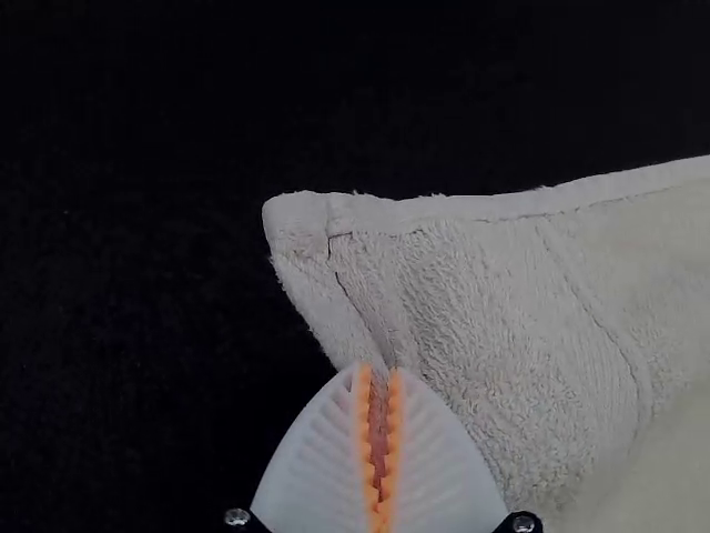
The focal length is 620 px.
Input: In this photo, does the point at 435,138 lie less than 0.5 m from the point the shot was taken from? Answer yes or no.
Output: yes
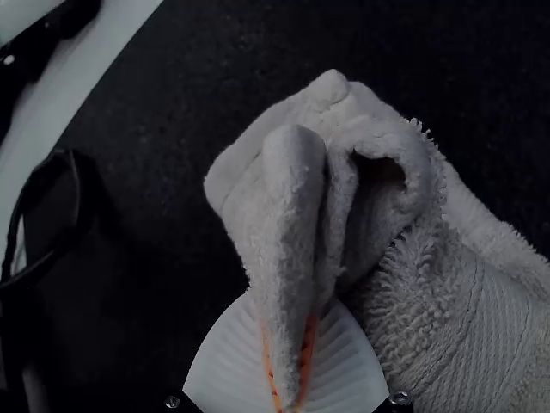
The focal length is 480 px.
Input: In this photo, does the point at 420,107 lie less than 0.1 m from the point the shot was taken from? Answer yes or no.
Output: no
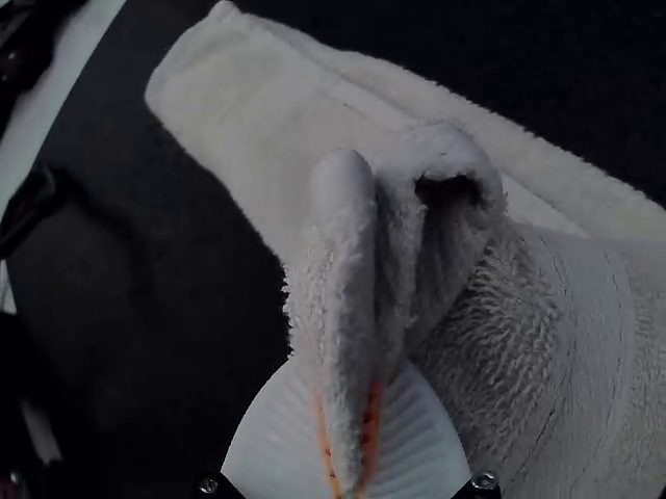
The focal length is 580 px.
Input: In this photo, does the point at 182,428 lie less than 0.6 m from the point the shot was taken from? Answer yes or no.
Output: yes
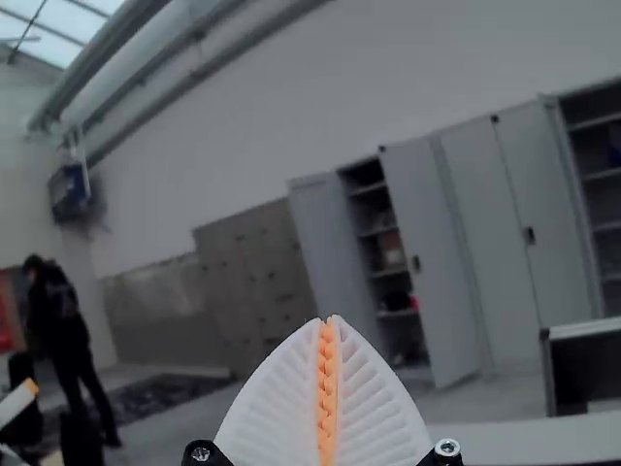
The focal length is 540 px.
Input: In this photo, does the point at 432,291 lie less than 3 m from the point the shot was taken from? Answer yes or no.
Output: no
